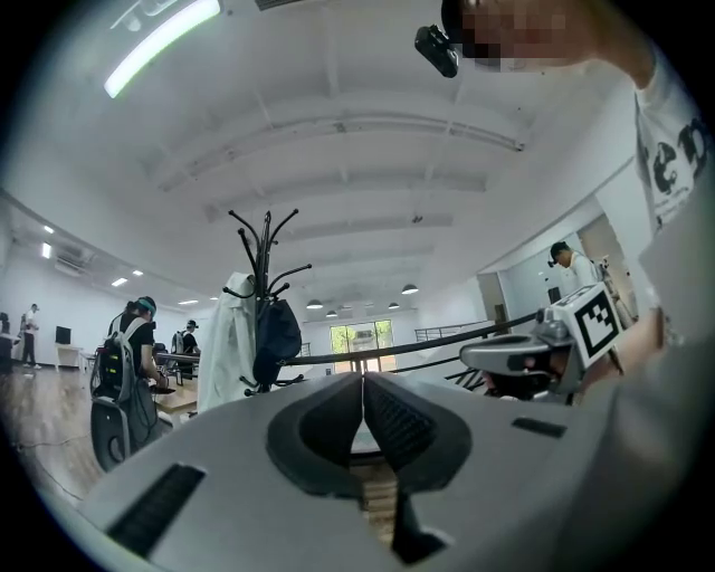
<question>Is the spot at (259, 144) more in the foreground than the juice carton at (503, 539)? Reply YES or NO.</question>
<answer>I'd need a view that shows the juice carton, and this one doesn't.</answer>
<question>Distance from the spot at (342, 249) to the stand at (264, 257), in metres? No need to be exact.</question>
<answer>roughly 4.4 m</answer>
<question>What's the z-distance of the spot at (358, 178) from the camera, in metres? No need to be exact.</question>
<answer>roughly 2.6 m</answer>
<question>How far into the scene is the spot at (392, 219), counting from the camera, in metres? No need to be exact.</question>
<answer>roughly 3.9 m</answer>
